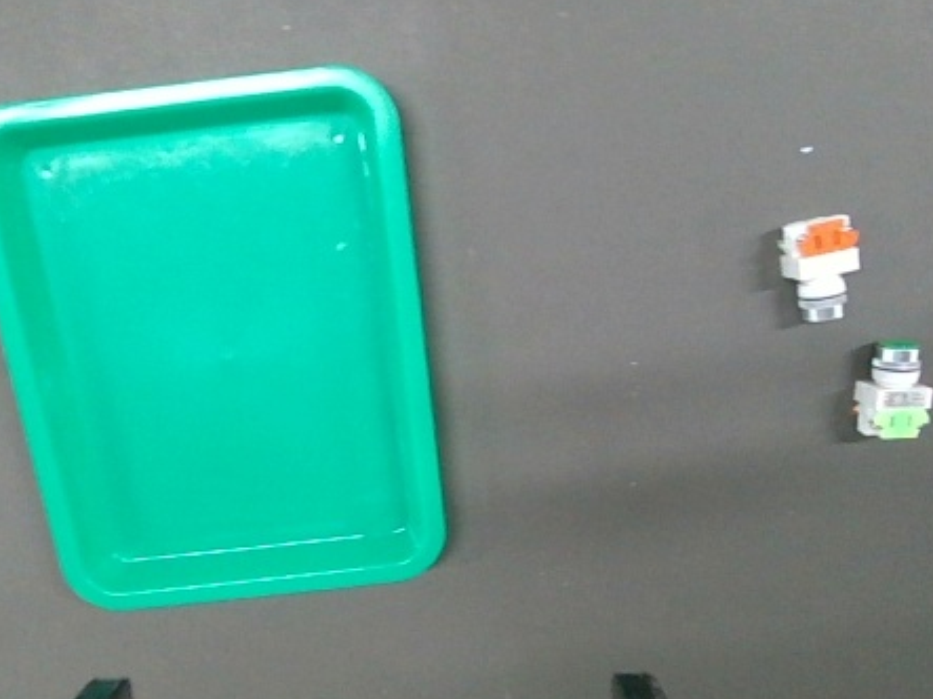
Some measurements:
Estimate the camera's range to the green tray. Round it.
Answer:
53 centimetres.
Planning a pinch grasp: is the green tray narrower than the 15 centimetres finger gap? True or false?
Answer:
False.
